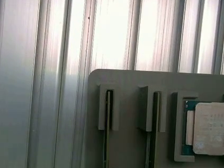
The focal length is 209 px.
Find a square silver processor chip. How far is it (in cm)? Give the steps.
Pixel: (215, 129)
Edges: (217, 155), (219, 102)
Apparent size = sqrt((219 - 217)**2 + (155 - 102)**2) = 53 px
Real size ~ 4.4 cm
Depth = focal length * real size / apparent size = 209 * 4.4 / 53 = 17.4 cm
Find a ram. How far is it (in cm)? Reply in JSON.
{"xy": [105, 127], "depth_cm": 16.2}
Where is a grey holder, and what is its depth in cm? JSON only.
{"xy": [130, 82], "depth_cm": 18.0}
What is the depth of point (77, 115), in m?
0.187
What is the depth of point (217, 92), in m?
0.183
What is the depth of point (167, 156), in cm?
18.2
